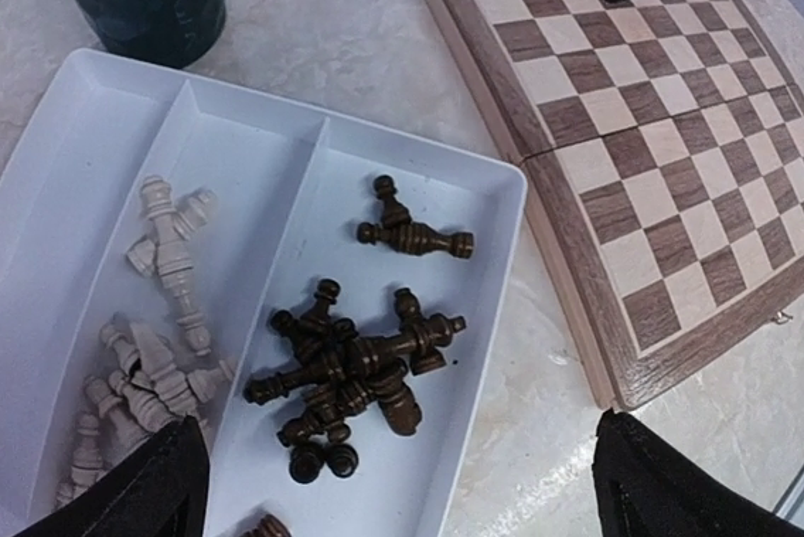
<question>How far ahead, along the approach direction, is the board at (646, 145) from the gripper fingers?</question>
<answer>0.20 m ahead.</answer>
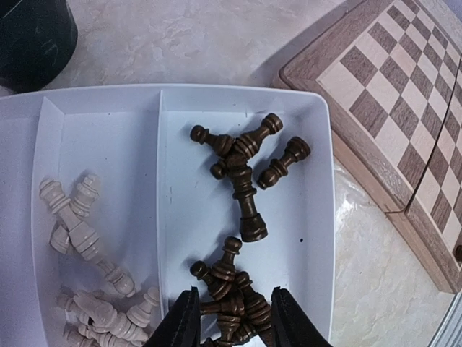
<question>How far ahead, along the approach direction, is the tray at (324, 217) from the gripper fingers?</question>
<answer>0.06 m ahead.</answer>
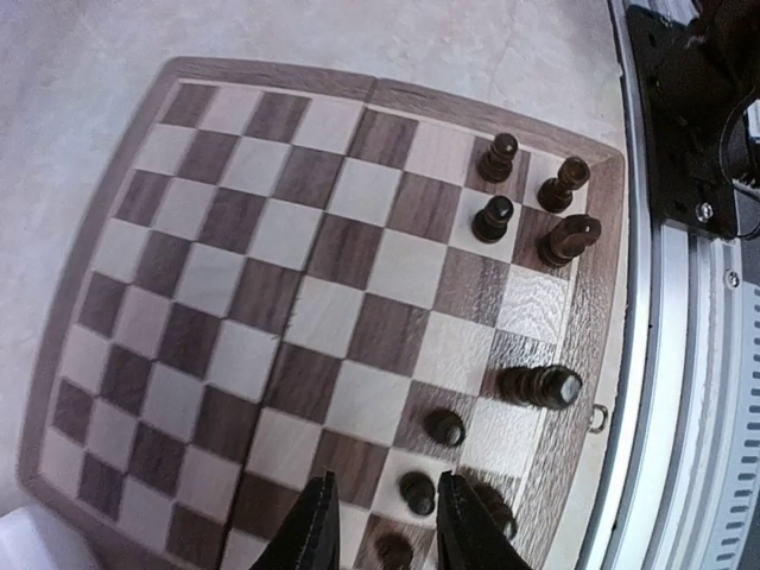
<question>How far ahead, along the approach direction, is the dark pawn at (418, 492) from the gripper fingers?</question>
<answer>0.04 m ahead.</answer>
